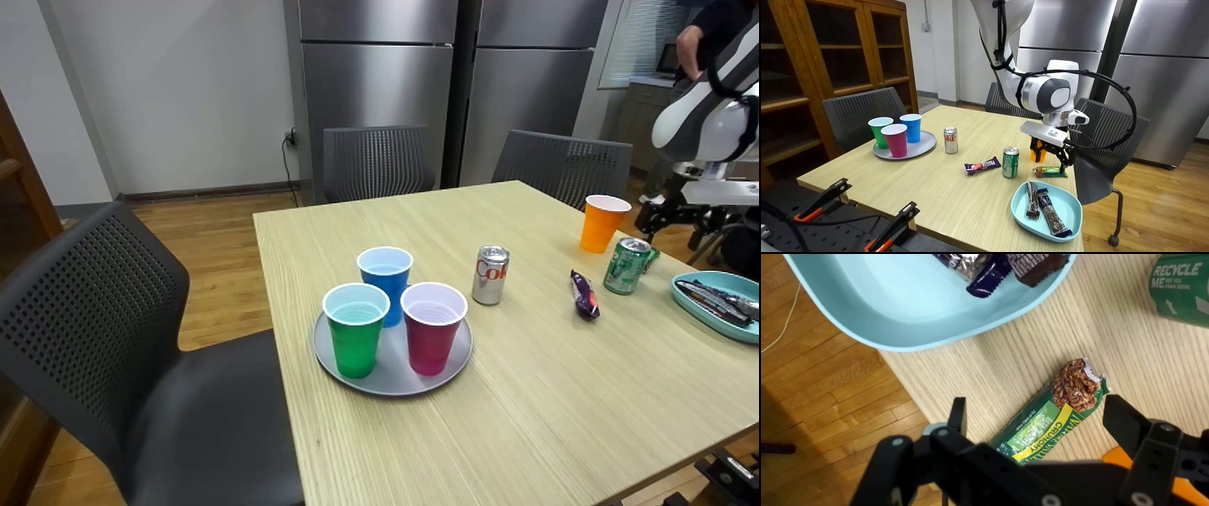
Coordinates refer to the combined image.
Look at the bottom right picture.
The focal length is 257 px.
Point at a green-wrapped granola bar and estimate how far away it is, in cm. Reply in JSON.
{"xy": [1049, 418], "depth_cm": 20.8}
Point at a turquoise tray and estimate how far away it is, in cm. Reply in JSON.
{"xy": [901, 331], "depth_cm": 20.3}
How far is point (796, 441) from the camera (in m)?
1.264
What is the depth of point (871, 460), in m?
0.098
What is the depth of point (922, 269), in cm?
19.5
